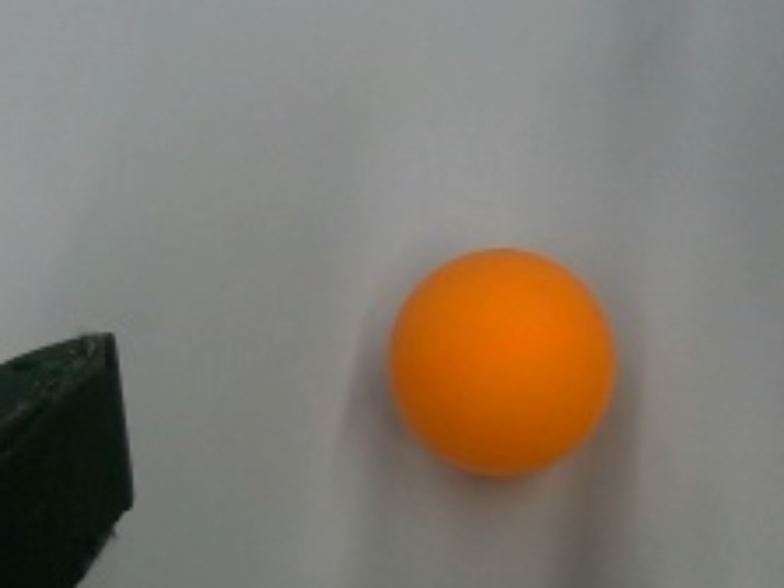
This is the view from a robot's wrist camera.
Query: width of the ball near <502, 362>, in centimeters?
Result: 3.9
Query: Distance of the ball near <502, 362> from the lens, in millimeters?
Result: 120
